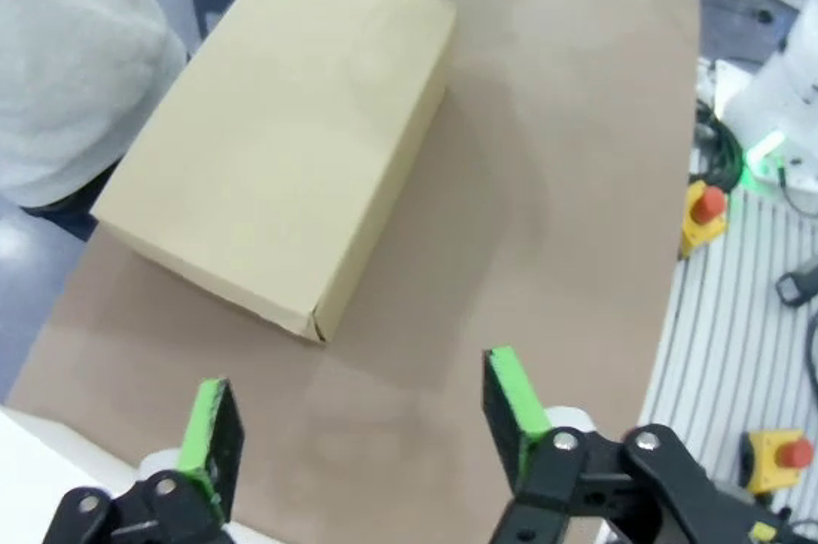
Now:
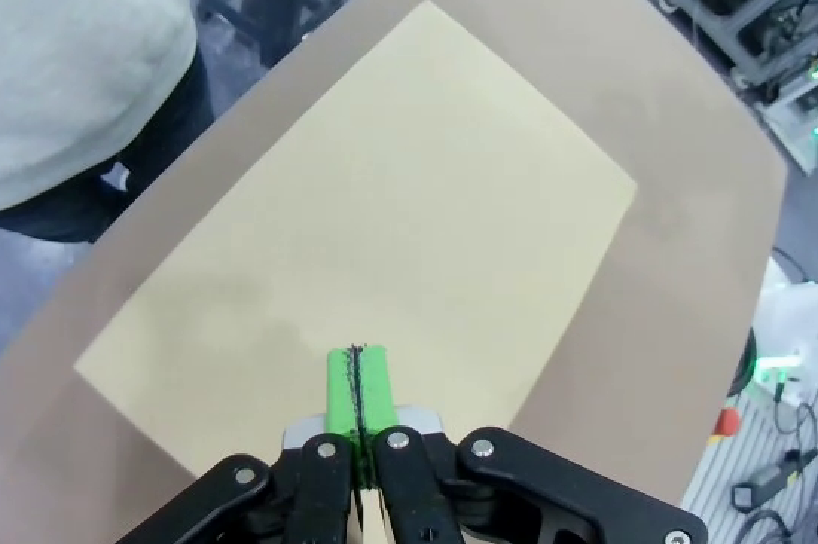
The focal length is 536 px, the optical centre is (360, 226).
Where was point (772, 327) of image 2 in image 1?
[744, 116]
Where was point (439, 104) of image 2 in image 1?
[295, 12]
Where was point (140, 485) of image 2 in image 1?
[174, 337]
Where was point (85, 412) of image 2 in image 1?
[131, 297]
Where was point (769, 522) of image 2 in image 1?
out of view
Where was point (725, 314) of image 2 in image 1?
[658, 104]
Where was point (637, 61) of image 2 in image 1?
out of view
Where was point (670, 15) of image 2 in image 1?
out of view
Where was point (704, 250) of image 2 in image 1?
[614, 60]
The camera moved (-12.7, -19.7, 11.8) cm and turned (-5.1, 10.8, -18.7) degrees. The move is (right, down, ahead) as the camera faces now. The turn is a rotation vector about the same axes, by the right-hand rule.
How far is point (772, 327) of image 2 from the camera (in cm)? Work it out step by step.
In image 1: (744, 116)
Lens distortion: too large to triangulate
Depth ≈ 59.7 cm
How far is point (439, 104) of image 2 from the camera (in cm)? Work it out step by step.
In image 1: (295, 12)
Lens distortion: too large to triangulate
Depth ≈ 34.5 cm
